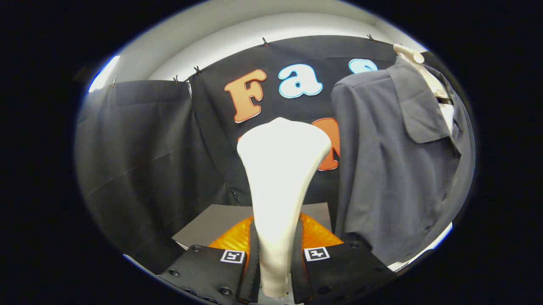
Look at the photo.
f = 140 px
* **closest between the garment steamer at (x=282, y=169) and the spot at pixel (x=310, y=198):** garment steamer at (x=282, y=169)
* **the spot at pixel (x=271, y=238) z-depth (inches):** 4
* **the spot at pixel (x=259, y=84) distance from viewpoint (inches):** 28
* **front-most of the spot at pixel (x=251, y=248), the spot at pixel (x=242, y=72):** spot at pixel (x=251, y=248)
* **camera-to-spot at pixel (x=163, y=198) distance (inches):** 22
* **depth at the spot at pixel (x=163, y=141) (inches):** 25
